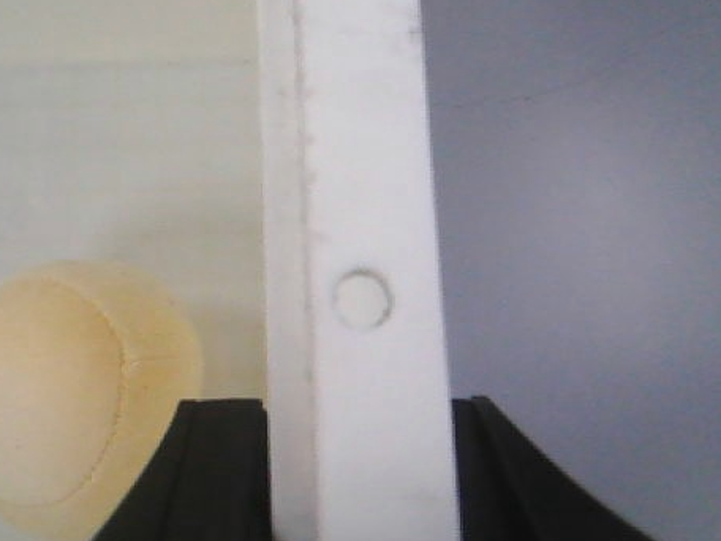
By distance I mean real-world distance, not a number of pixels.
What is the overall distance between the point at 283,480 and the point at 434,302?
0.098 ft

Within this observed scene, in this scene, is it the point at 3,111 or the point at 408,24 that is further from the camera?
the point at 3,111

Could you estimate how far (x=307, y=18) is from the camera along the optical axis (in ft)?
0.30

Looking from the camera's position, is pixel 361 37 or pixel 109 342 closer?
pixel 361 37

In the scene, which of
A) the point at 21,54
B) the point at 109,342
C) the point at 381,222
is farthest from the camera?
the point at 21,54

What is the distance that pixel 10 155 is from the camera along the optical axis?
324 millimetres

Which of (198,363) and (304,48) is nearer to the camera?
(304,48)

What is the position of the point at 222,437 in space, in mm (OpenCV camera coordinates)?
(-18, 22, 102)

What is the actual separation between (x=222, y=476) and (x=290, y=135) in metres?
0.04

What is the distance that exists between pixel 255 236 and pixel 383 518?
0.24 meters

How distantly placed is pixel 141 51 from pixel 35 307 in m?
0.13

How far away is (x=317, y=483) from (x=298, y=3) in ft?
0.18

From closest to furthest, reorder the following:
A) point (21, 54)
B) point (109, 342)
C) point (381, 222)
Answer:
point (381, 222)
point (109, 342)
point (21, 54)

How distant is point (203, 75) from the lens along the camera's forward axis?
0.32 meters

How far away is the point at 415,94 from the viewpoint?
9.1 cm

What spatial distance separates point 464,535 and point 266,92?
2.39 inches

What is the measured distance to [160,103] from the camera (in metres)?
0.32

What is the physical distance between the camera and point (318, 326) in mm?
83

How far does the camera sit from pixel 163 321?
0.25 metres

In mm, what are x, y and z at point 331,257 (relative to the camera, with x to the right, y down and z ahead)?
(-3, -1, 84)

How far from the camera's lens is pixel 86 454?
0.22 m

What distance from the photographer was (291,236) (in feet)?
0.30

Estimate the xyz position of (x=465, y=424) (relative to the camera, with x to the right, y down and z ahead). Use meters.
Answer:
(0.014, 0.021, 0.106)
